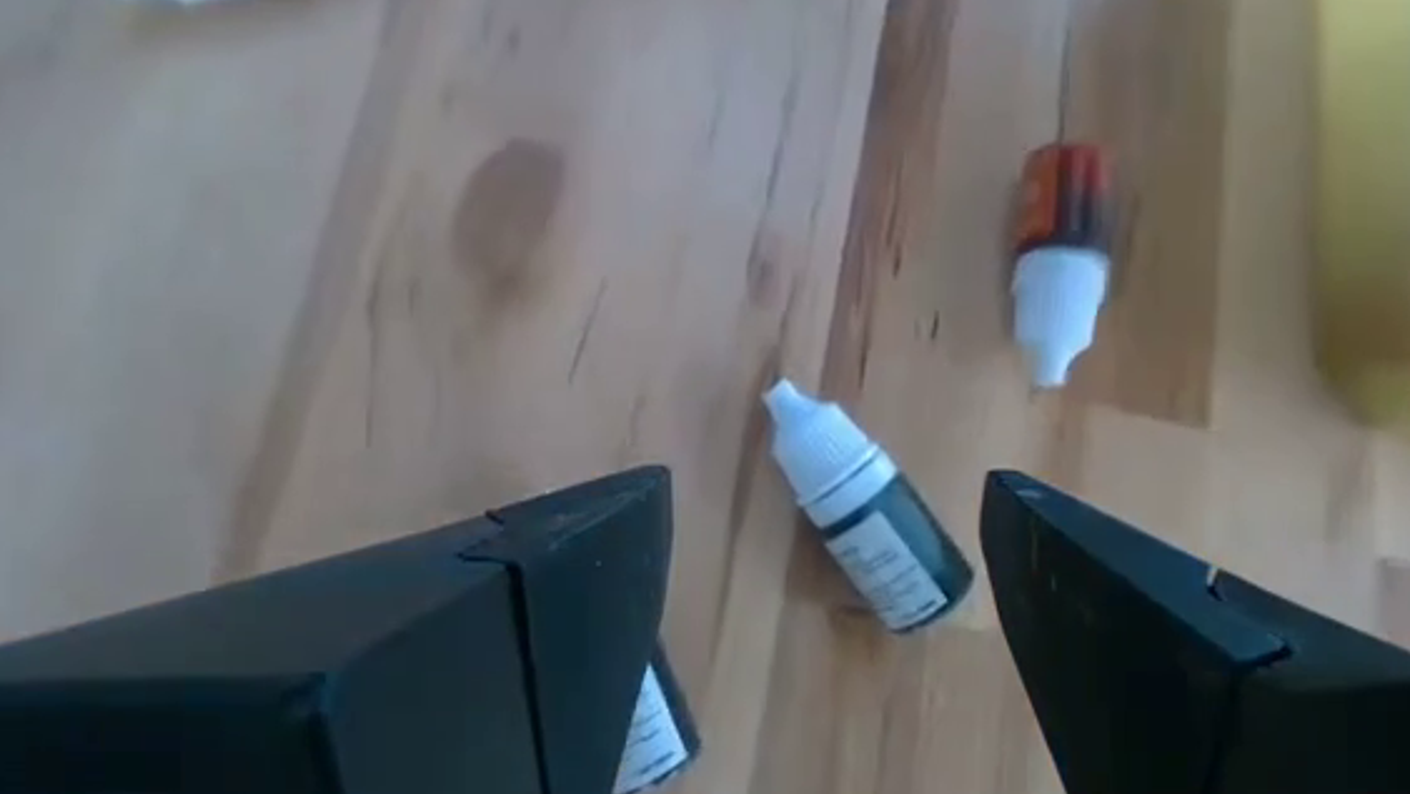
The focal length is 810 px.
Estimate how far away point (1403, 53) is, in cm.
18.0
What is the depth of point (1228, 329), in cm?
18.1
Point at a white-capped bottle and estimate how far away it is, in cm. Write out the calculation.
Location: (892, 549)
Opposite edges: (775, 387), (940, 614)
Apparent span = sqrt((940 - 775)^2 + (614 - 387)^2) = 281 px
True span ≈ 4.8 cm
Distance = focal length * true span / apparent span = 810 * 4.8 / 281 = 13.8 cm
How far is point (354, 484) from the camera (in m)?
0.137
